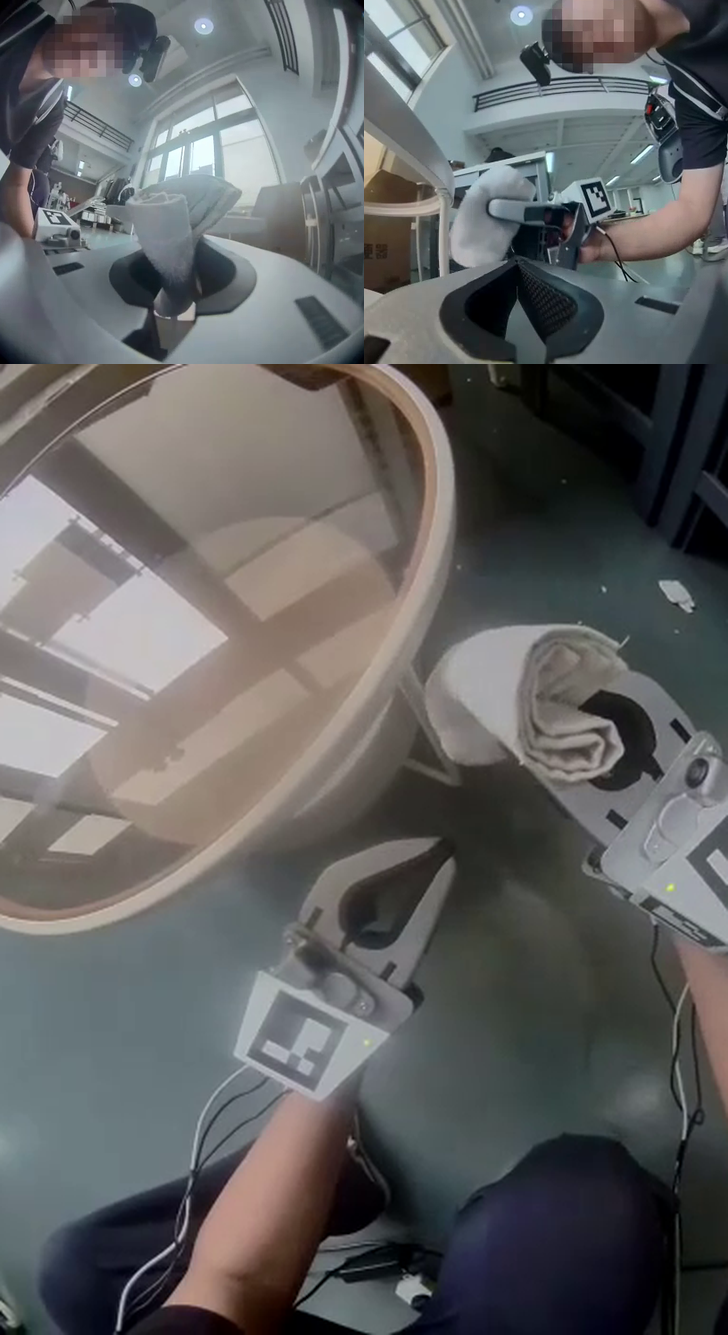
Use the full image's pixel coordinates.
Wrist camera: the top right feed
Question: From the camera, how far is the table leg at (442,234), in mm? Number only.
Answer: 126

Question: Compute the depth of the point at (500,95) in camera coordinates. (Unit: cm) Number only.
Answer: 289.5

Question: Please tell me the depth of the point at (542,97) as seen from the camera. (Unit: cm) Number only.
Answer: 250.9

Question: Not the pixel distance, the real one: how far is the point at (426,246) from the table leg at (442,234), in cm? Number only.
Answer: 155.5

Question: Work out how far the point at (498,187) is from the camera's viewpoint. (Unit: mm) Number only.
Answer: 179

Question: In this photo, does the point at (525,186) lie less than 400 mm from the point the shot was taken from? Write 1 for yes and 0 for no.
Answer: 1

